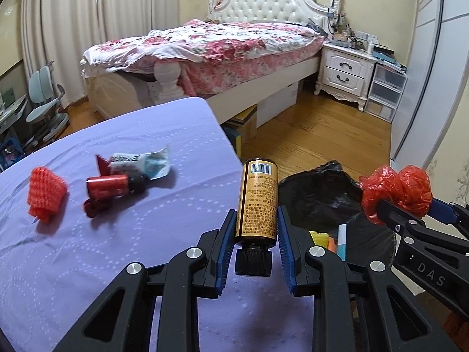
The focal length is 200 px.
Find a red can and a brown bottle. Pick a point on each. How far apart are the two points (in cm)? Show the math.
Red can: at (109, 185), depth ≈ 17.1 cm
Brown bottle: at (257, 203), depth ≈ 10.9 cm
Offset across the image ≈ 15.4 cm
Depth offset = 17.1 − 10.9 = 6.2 cm
Straight-line distance = √(offset across the image² + depth offset²) = √(15.4² + 6.2²) = 16.6 cm
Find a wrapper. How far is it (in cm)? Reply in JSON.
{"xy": [148, 164], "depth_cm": 20.8}
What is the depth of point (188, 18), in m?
2.577
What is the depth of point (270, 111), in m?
1.407
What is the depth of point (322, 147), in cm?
125.7
